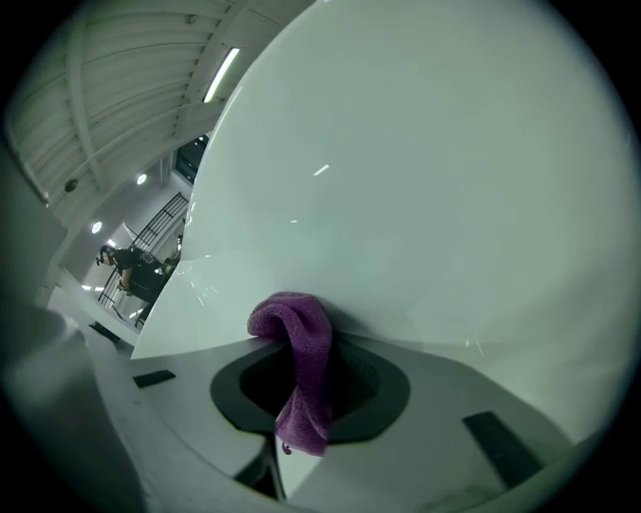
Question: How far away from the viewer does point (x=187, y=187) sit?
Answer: It's about 549.6cm away.

